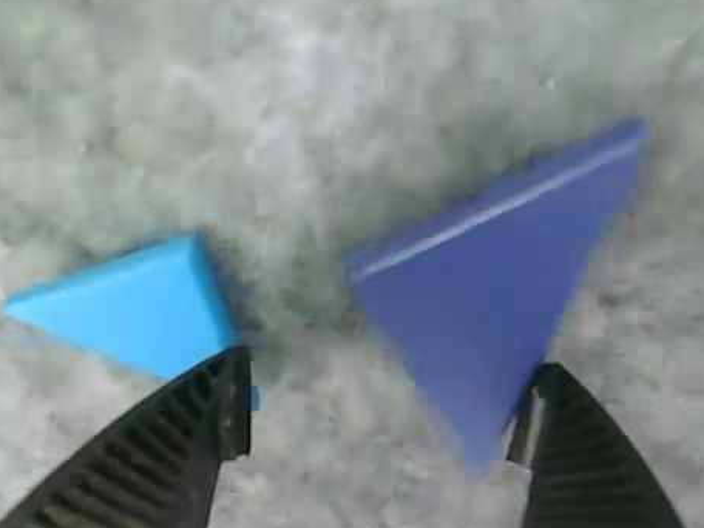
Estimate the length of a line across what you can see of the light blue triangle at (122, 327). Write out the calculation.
Actual size ~ 2.1 cm
Edge pixels: (99, 264), (139, 370)
Apparent size = sqrt((139 - 99)**2 + (370 - 264)**2) = 113 px
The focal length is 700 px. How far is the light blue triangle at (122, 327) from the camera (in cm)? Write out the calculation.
Depth = focal length * actual size / apparent size = 700 * 2.1 / 113 = 13.0 cm
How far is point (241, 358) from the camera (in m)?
0.120
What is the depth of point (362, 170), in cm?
11.5
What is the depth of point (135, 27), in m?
0.106
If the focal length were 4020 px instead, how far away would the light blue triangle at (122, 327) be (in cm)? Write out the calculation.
Depth = focal length * actual size / apparent size = 4020 * 2.1 / 113 = 74.7 cm
